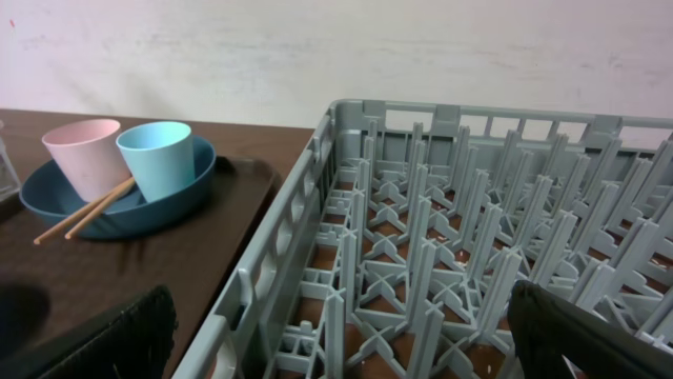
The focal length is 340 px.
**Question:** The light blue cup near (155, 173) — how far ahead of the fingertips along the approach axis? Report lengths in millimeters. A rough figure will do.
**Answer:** around 265 mm

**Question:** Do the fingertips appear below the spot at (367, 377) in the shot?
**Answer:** no

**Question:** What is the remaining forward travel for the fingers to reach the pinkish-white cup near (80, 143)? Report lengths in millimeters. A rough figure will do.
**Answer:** around 269 mm

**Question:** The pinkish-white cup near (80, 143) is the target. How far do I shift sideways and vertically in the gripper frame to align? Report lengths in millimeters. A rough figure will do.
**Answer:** 268 mm to the left / 34 mm down

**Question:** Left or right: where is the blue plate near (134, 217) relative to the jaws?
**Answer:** left

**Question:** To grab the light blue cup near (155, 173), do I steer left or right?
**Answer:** left

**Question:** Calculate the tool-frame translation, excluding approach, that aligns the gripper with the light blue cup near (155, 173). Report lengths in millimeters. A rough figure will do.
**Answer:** 194 mm to the left / 66 mm down

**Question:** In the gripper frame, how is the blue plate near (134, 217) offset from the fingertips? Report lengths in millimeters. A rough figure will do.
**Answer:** 198 mm to the left / 94 mm down / 219 mm forward

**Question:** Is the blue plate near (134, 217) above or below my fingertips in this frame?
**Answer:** above

